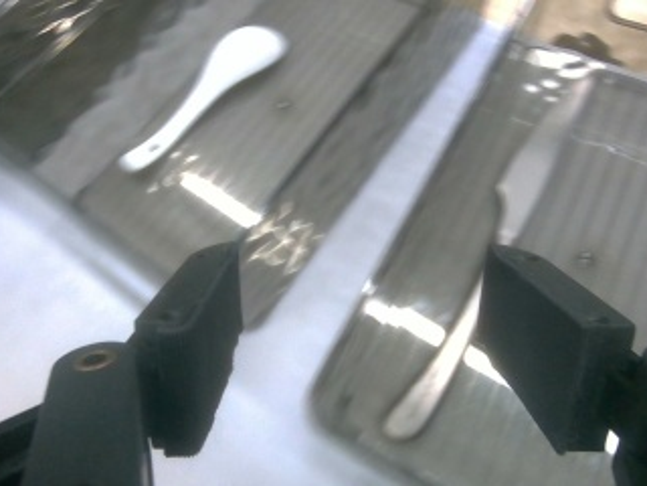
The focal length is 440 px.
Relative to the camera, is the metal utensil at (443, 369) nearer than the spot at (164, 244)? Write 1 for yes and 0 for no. 1
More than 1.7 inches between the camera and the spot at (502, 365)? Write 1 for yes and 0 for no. 1
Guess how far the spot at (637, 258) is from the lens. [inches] About 8.6 inches from the camera.
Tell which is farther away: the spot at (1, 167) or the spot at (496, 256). I think the spot at (1, 167).
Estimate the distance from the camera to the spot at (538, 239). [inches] 9.0 inches from the camera.
